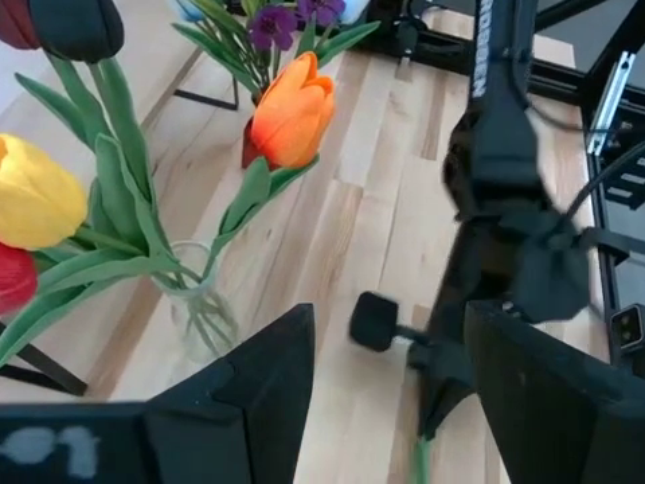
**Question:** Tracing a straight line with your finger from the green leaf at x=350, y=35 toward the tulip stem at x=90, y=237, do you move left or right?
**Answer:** Left

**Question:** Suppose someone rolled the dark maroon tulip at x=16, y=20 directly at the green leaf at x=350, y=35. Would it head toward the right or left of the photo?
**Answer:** Right

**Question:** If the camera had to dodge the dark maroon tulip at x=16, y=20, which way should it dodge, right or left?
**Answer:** Right

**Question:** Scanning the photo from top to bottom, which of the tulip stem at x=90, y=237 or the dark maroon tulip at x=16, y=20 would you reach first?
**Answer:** The dark maroon tulip

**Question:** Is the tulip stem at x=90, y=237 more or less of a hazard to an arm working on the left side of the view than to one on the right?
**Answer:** More

